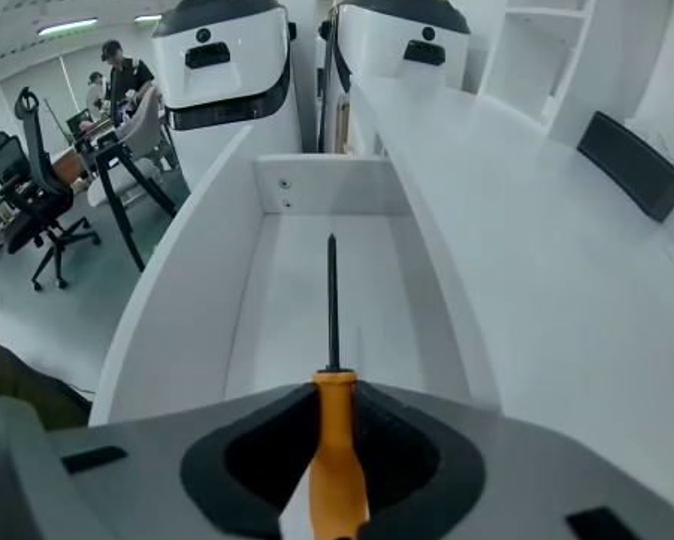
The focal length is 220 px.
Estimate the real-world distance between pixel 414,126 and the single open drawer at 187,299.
Straight-line distance, pixel 414,126 to the single open drawer at 187,299: 26.2 centimetres.
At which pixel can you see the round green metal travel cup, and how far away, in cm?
No round green metal travel cup in view, so I can't say.
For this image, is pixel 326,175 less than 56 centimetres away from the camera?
Yep
